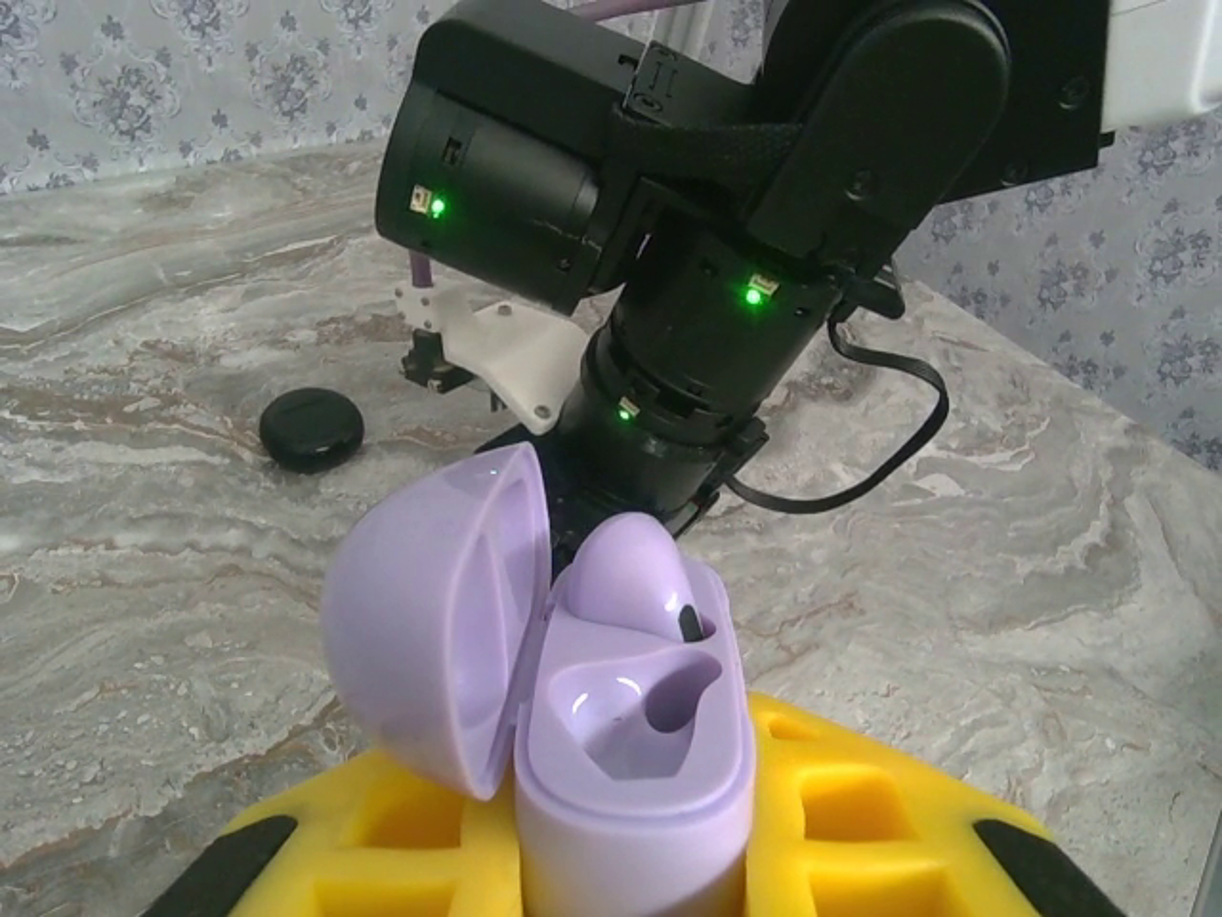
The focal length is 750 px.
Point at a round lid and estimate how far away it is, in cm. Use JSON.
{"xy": [440, 581], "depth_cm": 5.9}
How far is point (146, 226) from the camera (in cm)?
47.1
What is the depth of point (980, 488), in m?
0.489
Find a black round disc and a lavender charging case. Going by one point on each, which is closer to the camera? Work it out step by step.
Black round disc: at (312, 428), depth: about 36.7 cm
Lavender charging case: at (464, 660), depth: about 6.1 cm
Depths: 6.1 < 36.7
Closer: lavender charging case
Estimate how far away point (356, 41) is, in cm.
58.6
